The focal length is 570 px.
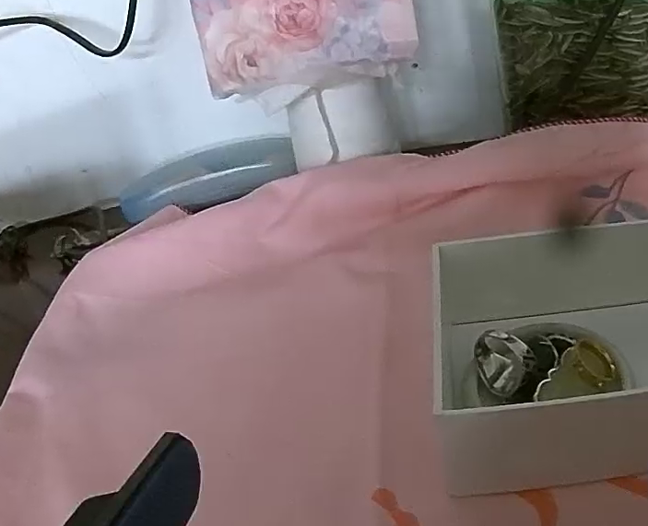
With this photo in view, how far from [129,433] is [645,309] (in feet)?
0.814

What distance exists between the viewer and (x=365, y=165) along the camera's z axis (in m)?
0.333

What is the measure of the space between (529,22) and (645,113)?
96mm

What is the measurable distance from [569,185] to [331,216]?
5.60 inches

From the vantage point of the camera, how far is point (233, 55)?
0.315 m

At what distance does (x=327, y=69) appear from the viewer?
31.1 centimetres

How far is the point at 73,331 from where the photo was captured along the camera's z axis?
0.314 meters

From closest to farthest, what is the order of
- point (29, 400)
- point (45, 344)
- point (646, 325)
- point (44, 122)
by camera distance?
1. point (646, 325)
2. point (29, 400)
3. point (45, 344)
4. point (44, 122)

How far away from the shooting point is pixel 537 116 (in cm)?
33.7

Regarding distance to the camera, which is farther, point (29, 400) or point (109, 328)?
point (109, 328)

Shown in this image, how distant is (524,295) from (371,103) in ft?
0.546

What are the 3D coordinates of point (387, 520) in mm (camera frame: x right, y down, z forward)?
(20, 90, 184)

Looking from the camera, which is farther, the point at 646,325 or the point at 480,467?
the point at 646,325

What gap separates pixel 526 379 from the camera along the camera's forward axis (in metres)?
0.201

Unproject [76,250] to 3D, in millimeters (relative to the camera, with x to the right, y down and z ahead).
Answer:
(-203, -11, 432)

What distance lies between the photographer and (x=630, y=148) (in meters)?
0.296

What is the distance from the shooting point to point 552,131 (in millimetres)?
297

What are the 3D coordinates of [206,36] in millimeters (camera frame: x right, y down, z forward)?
(-74, -134, 316)

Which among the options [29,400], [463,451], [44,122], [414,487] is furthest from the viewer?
[44,122]

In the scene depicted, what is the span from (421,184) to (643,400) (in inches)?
7.71

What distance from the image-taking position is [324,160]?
36.1 cm

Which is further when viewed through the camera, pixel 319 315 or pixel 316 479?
pixel 319 315

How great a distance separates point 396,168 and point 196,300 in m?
0.139
